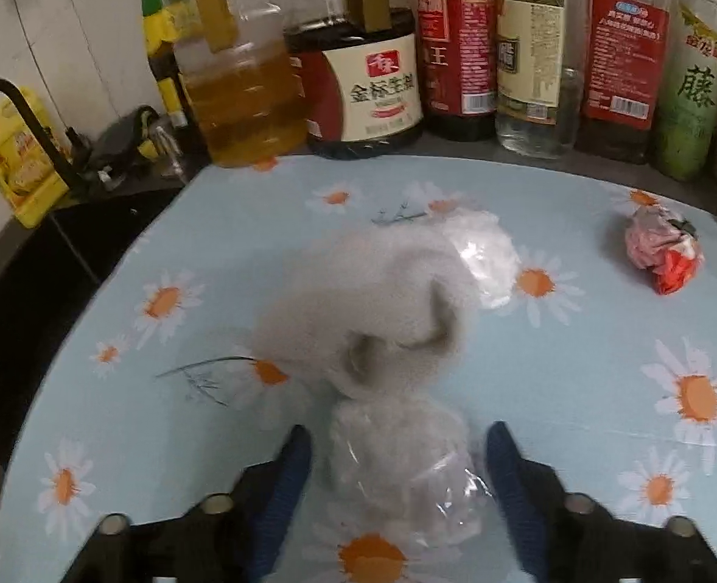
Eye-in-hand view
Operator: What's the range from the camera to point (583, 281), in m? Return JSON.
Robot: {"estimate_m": 0.17}
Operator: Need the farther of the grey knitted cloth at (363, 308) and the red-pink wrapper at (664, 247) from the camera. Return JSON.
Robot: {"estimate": "red-pink wrapper"}
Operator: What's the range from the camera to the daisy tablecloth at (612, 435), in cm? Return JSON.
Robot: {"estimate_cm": 11}
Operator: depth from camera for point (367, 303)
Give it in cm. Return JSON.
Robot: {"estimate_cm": 9}
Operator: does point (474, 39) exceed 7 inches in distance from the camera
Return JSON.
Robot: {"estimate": true}
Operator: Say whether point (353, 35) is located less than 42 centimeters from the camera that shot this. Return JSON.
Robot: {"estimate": true}
